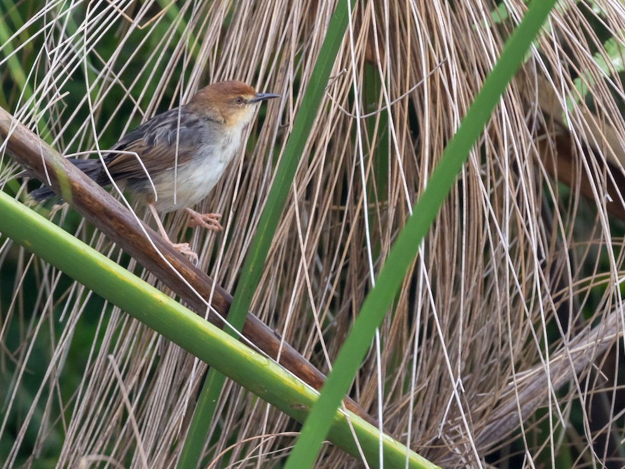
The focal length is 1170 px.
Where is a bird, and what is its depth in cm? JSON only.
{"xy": [178, 153], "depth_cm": 51.6}
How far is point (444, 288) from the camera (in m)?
0.437
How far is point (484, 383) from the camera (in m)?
0.469
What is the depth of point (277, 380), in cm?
35.2
